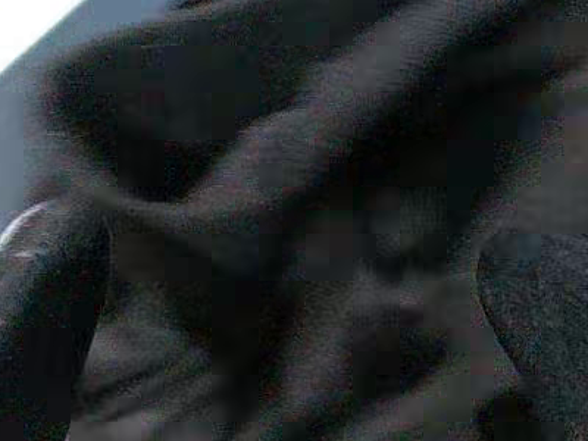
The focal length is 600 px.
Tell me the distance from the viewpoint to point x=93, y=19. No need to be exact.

22 centimeters

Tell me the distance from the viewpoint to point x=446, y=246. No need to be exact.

14 centimeters

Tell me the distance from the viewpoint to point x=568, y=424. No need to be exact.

8 centimeters

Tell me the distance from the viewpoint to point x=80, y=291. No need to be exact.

8 centimeters

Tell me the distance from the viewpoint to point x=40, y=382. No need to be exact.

7 centimeters

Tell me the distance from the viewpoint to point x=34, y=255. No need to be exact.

7 centimeters

